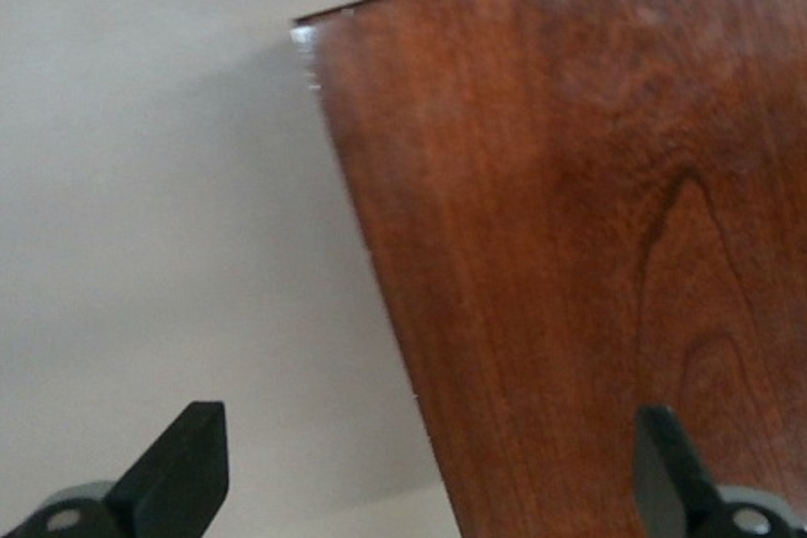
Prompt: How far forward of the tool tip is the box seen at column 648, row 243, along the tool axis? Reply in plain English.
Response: Measured along the approach axis, the fingertips are short of the box seen at column 648, row 243 by 178 millimeters.

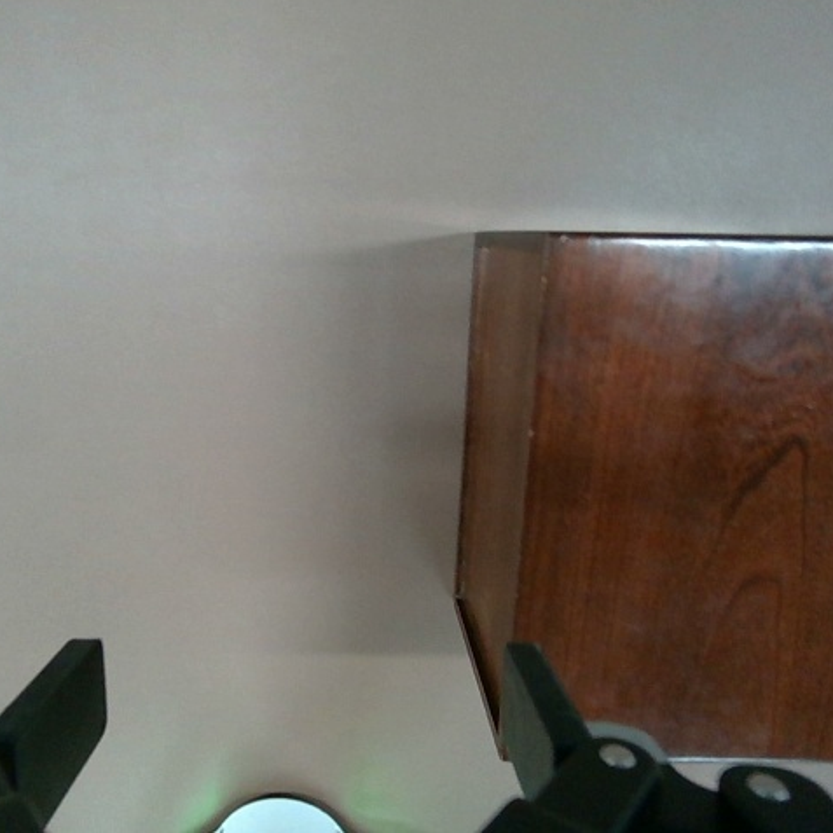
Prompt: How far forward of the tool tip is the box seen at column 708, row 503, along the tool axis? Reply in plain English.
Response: Measured along the approach axis, the fingertips are short of the box seen at column 708, row 503 by 241 millimeters.

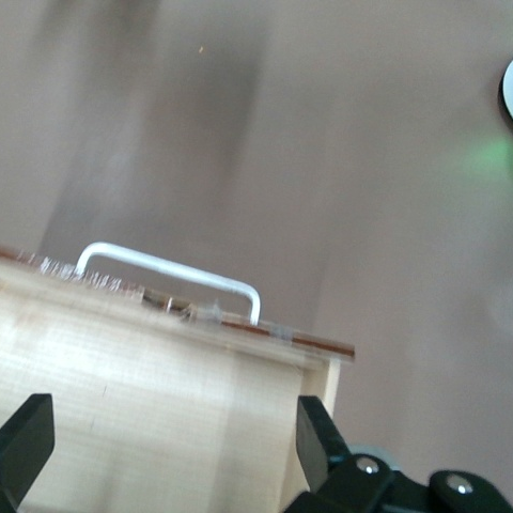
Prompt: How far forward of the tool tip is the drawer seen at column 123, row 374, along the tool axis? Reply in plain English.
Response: Measured along the approach axis, the fingertips are short of the drawer seen at column 123, row 374 by 197 millimeters.

